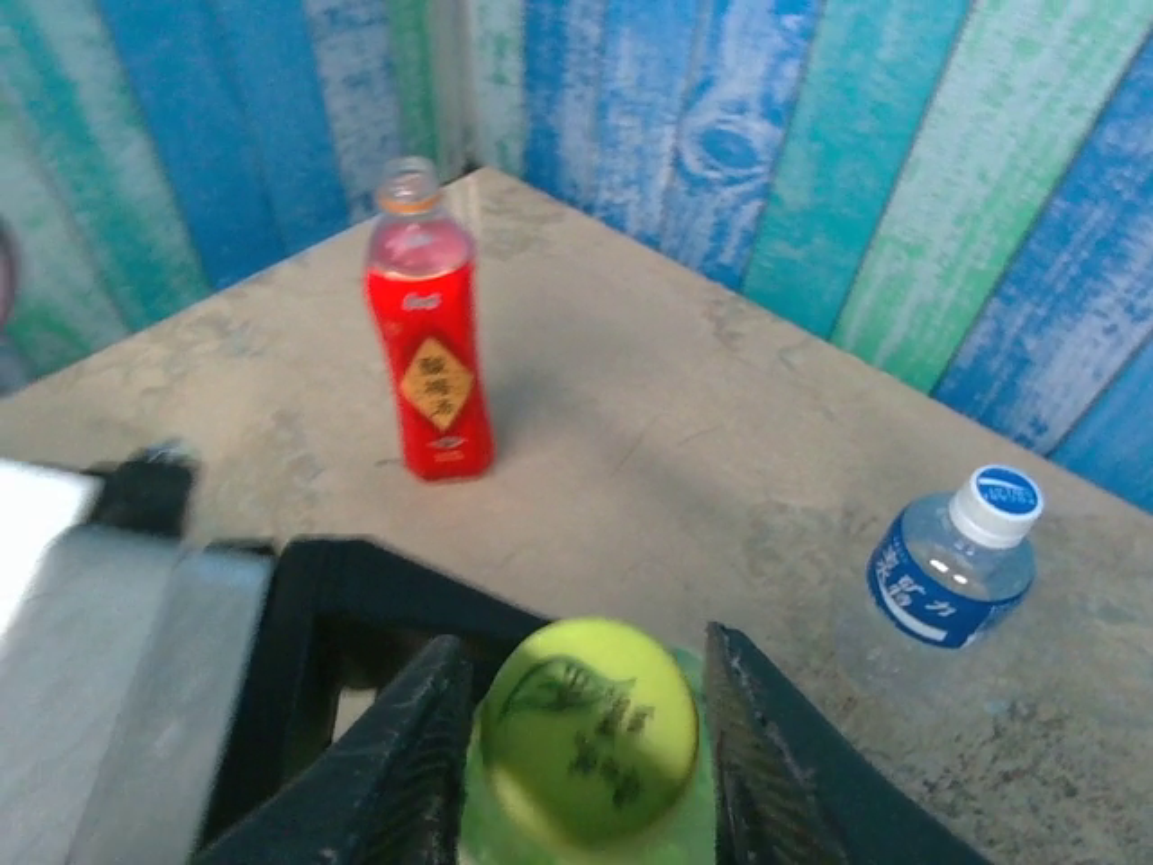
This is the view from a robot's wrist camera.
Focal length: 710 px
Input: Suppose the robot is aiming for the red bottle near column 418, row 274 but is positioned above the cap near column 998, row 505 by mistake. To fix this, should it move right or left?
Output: left
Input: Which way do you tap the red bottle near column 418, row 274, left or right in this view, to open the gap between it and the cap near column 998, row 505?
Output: left
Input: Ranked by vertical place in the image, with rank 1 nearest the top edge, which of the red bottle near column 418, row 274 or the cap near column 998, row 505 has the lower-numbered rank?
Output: the red bottle
